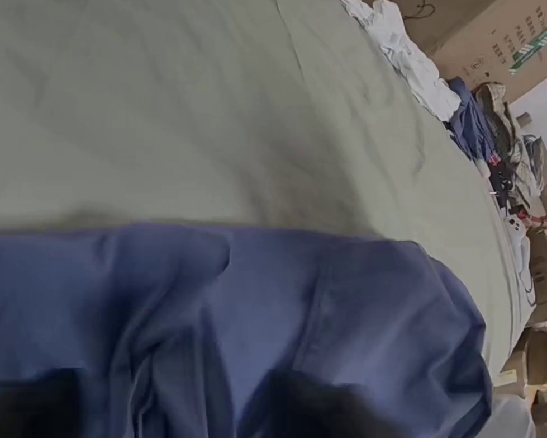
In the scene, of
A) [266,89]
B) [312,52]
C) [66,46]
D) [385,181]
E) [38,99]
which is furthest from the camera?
[312,52]

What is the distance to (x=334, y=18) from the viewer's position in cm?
50.3

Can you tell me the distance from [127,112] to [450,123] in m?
0.671

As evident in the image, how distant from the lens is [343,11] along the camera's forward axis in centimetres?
57.0

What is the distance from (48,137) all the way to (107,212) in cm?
5.7

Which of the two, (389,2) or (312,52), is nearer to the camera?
(312,52)

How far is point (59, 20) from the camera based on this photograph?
17.5 cm

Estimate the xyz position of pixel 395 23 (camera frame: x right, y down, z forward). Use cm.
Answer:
(29.9, -42.2, 60.6)

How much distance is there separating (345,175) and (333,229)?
2.46 inches

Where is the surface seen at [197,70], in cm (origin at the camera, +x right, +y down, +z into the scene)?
(-5.4, -11.9, 23.1)

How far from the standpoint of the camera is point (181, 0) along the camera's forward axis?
0.878 ft

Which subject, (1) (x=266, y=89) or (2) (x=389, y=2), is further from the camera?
(2) (x=389, y=2)

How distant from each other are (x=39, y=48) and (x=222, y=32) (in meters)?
0.172

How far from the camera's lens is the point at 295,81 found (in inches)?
12.00

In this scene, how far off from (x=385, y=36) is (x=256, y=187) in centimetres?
56.3

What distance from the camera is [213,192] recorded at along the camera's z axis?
0.631 feet

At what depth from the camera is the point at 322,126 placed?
297 mm

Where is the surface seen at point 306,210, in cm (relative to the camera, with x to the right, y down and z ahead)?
(2.4, -0.7, 23.6)

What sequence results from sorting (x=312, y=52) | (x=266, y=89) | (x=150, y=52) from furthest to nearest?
(x=312, y=52) > (x=266, y=89) > (x=150, y=52)

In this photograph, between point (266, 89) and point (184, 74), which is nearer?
point (184, 74)

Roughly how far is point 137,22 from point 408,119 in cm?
40.3

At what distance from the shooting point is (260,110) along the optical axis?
252 mm

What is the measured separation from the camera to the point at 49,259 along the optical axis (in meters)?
0.113
